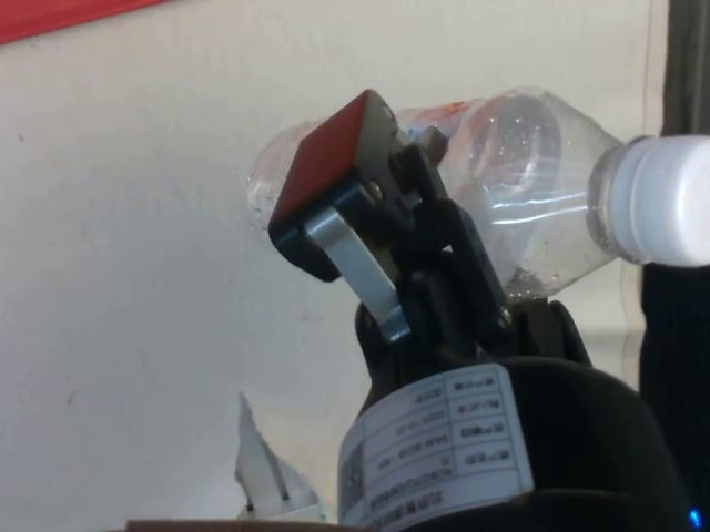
(1) How much farther than point (53, 33) is point (112, 449) from the camera?
Solution: About 182mm.
(2) how far away is point (30, 172) from the camera in this shot
Solution: About 522mm.
(3) Tell me the distance between point (293, 94) and point (30, 172).
Solution: About 211mm.
(4) Tell me how far into the scene point (28, 494) sits, measured from the camera.
Solution: About 666mm.
(5) Estimate the camera's range to point (174, 113).
Solution: About 524mm.
(6) Say the depth of point (293, 94).
Solution: About 534mm.
